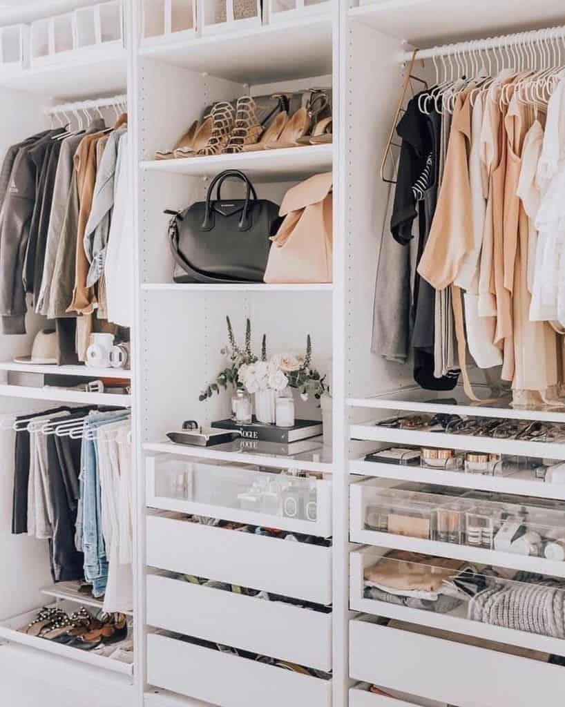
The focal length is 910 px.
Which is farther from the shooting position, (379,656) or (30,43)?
(30,43)

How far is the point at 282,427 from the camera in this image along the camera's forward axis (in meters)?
2.77

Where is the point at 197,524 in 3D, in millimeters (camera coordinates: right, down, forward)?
(-258, 517, 2760)

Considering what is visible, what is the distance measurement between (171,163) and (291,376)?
30.2 inches

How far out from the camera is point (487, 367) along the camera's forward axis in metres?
2.36

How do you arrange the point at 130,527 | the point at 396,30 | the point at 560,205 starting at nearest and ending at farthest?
the point at 560,205 < the point at 396,30 < the point at 130,527

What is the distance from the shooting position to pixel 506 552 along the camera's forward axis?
2.23 m

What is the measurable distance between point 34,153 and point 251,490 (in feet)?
4.80

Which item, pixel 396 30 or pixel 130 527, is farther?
pixel 130 527

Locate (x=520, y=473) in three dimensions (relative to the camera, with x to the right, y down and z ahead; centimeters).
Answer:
(59, 30, 227)

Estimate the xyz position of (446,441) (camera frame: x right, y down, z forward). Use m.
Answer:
(0.42, 0.22, 2.32)

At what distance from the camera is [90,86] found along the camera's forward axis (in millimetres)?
3299

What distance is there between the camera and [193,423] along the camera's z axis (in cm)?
291

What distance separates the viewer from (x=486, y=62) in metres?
2.73

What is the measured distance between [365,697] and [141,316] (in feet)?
4.24

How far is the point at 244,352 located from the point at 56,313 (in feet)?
2.13

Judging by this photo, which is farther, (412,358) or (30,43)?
(30,43)

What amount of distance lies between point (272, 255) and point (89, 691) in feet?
5.22

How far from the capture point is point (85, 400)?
3111 millimetres

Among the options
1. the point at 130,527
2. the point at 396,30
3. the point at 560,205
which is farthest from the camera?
the point at 130,527

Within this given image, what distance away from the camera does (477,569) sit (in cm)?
240

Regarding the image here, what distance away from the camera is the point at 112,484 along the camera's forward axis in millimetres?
3059

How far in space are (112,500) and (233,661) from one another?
701 millimetres
